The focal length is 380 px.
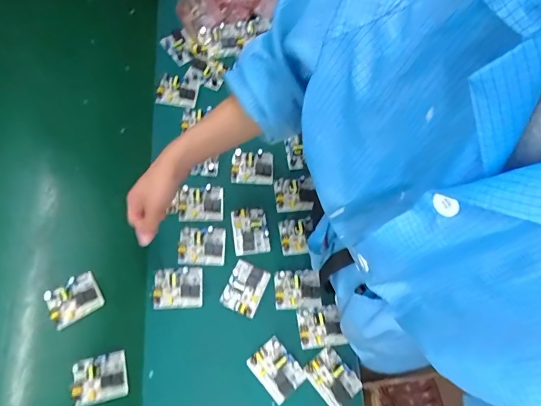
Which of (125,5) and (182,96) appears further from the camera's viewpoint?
(125,5)

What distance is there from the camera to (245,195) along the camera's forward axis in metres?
0.74

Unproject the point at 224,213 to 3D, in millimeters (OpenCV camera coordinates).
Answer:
(-88, 20, 709)

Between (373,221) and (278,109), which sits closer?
(373,221)

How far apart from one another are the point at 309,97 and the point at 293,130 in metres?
0.18

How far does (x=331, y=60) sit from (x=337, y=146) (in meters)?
0.07

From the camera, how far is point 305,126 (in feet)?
1.14

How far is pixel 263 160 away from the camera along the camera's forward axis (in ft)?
2.46

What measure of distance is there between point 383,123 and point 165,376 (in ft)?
1.98

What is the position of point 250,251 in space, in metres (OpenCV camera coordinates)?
(-0.037, 0.089, 0.688)

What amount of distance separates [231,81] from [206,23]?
461mm

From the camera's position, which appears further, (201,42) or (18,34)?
(18,34)

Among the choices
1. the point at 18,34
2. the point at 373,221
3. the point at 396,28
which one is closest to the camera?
the point at 396,28

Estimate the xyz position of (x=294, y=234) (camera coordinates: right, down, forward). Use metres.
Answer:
(0.044, 0.059, 0.706)

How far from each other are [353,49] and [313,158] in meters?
0.11

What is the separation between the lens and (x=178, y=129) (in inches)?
32.38

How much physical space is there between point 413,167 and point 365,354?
41.6 cm

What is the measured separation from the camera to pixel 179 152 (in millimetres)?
487

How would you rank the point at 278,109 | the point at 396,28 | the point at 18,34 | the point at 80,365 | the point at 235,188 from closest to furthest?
the point at 396,28, the point at 278,109, the point at 80,365, the point at 235,188, the point at 18,34

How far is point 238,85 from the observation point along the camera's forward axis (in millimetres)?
468

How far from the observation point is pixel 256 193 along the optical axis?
2.434 ft

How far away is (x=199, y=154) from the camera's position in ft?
1.65

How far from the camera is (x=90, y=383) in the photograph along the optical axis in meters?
0.60
